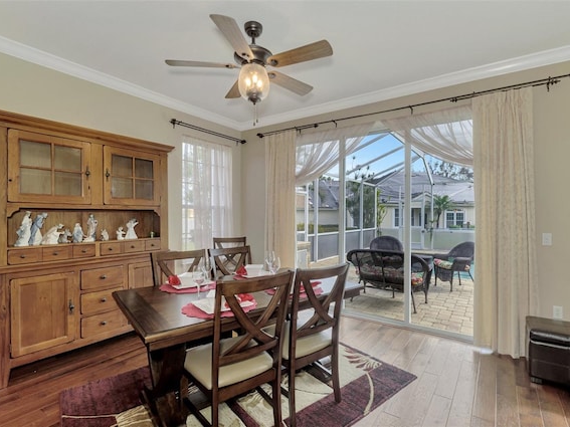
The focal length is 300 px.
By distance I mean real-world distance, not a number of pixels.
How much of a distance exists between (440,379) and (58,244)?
338cm

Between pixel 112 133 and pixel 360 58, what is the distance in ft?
8.58

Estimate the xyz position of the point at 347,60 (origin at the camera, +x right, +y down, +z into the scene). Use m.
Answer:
(0.59, -1.44, 2.83)

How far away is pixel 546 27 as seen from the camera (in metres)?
2.26

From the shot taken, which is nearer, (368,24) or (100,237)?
(368,24)

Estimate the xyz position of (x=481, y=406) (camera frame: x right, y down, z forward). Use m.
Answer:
(1.36, 1.34, 2.05)

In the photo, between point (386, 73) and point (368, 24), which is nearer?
point (368, 24)

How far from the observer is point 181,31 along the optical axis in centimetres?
241

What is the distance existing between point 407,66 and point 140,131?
2984 mm

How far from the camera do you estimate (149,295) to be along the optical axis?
84.9 inches

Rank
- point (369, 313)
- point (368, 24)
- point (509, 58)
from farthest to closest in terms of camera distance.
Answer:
point (369, 313) → point (509, 58) → point (368, 24)

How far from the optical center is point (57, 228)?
2860 mm

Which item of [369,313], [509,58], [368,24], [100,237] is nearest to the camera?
[368,24]

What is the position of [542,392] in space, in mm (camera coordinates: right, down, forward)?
(1929, 1340, 2193)

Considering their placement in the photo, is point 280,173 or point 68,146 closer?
point 68,146

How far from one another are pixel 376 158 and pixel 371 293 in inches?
74.0

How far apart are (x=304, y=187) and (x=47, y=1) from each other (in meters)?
3.22

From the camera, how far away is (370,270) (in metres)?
3.92

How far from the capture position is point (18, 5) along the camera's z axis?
2168 millimetres

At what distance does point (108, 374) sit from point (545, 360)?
3.48 meters

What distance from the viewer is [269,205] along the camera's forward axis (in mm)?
4434

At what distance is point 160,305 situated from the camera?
193 centimetres

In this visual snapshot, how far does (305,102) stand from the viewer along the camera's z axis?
3901mm
